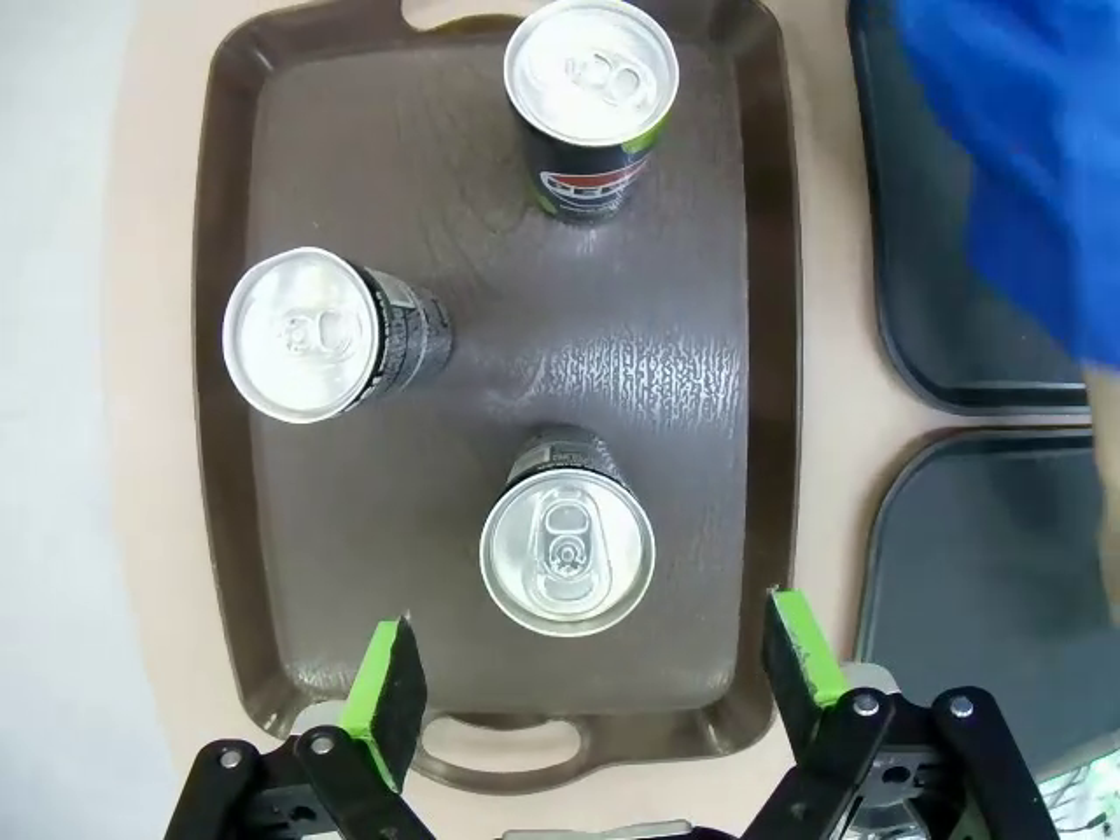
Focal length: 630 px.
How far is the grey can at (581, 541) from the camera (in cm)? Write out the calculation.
Actual span ≈ 5.1 cm
Opposite edges: (497, 500), (652, 575)
Span in the image = sqrt((652 - 497)^2 + (575 - 500)^2) = 172 px
Distance from the camera = focal length * actual span / span in the image = 630 * 5.1 / 172 = 18.7 cm
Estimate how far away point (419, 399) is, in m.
0.297
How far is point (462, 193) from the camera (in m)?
0.284
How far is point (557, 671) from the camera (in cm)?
31.4
